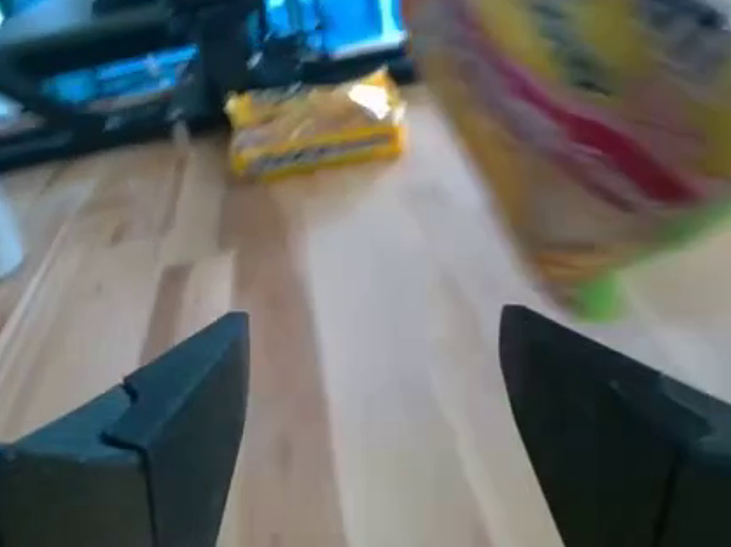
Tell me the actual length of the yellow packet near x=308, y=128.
12.4 cm
